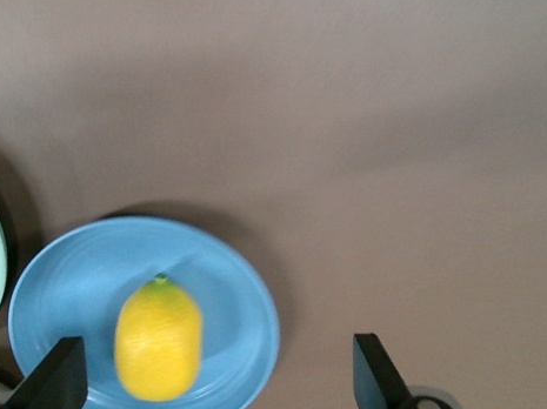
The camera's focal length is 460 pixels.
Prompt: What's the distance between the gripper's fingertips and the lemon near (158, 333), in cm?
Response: It measures 15.5 cm.

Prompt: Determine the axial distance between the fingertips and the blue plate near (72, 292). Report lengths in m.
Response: About 0.177 m along the axis.

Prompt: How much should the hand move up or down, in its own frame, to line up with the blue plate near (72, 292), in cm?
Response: The gripper should go 4.9 cm down.

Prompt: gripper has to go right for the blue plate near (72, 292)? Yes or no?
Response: No

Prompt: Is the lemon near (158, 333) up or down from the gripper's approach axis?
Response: Move the gripper down.

